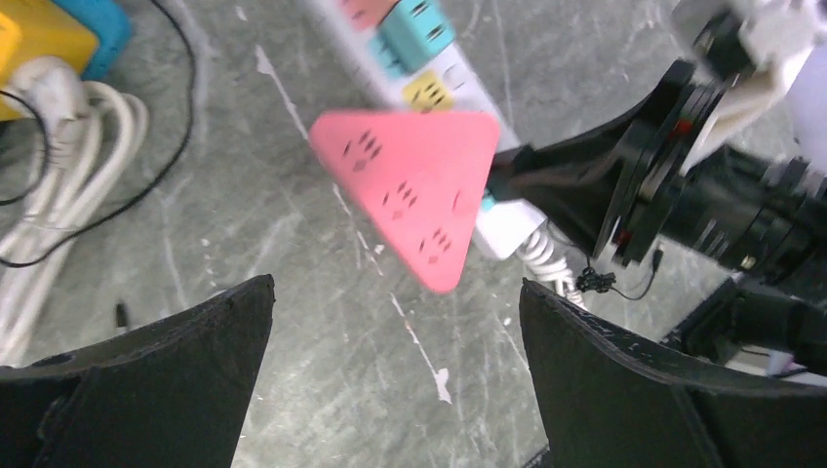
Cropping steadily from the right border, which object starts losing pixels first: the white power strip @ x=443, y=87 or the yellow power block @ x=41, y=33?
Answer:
The white power strip.
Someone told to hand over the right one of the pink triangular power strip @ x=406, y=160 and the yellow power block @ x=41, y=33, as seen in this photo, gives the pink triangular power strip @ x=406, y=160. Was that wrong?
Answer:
No.
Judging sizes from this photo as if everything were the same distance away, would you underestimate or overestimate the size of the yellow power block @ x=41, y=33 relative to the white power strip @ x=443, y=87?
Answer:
Overestimate.
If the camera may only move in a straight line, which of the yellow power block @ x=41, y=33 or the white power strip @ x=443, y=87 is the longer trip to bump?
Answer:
The white power strip.
